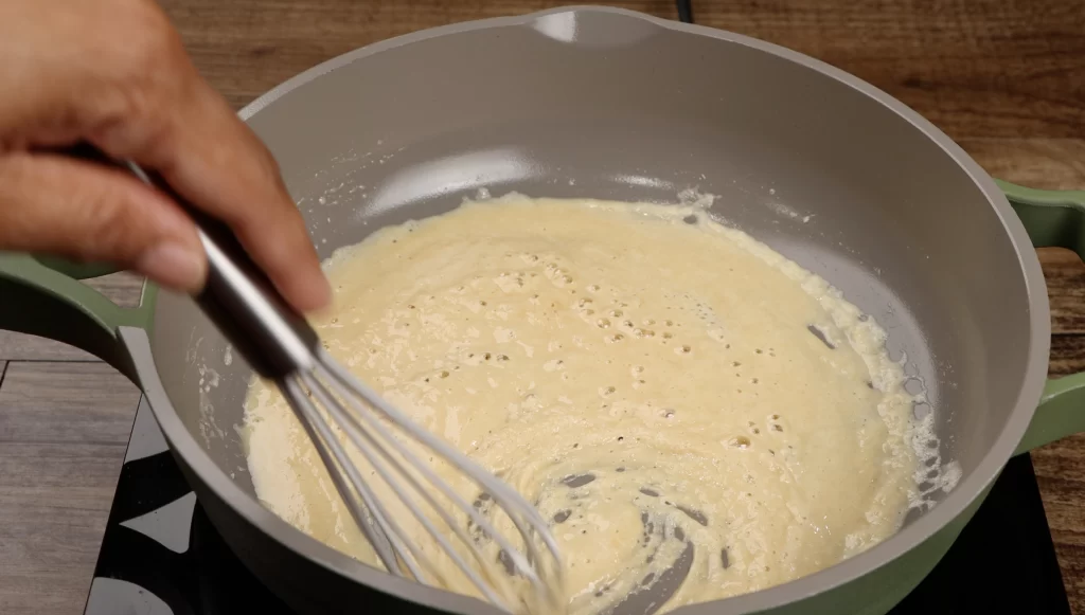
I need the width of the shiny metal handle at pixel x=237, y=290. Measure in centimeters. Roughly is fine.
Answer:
Probably around 2 cm.
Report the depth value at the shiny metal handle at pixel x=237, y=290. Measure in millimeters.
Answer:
431 mm from the camera.
